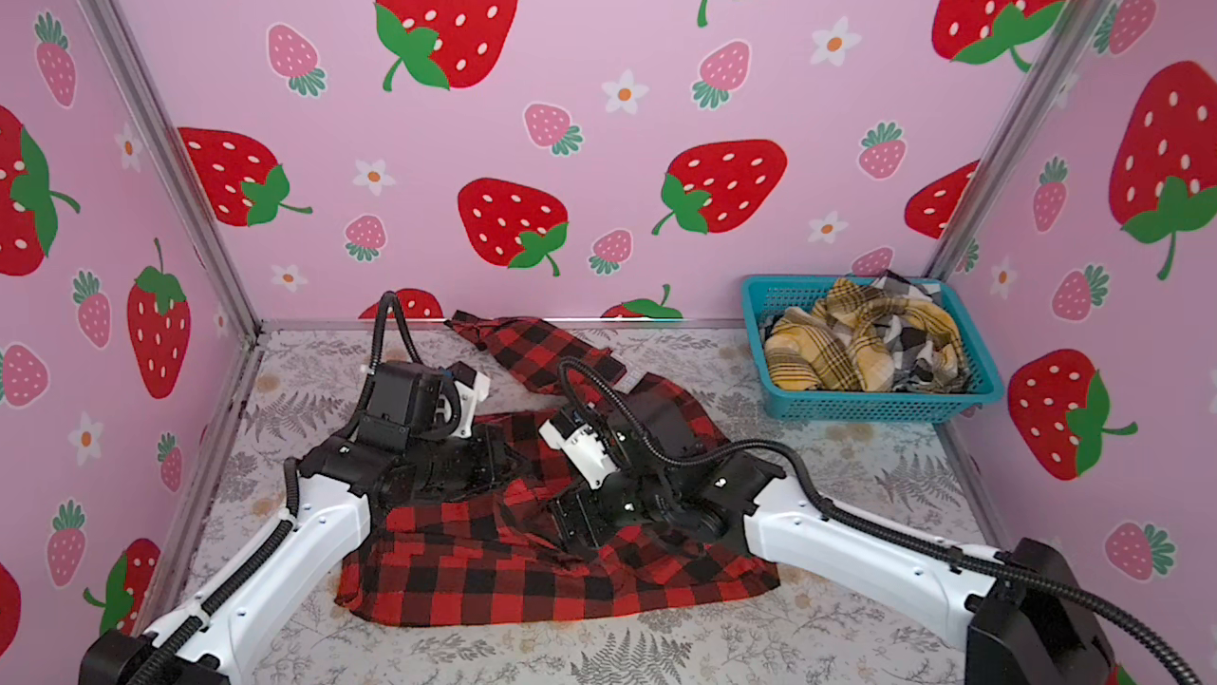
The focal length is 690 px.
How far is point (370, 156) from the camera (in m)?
1.026
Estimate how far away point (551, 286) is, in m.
1.209
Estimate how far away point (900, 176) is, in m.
1.055
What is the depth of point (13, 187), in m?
0.721
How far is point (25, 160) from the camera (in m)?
0.730
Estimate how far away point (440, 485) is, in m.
0.702
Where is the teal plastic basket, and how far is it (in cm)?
(885, 347), 106.9 cm
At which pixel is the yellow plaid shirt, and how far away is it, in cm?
(856, 339), 107.7 cm
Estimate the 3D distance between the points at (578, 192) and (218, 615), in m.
0.808
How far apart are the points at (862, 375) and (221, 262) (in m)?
1.027
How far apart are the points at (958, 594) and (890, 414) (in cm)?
66.6
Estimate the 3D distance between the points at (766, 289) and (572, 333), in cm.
34.0
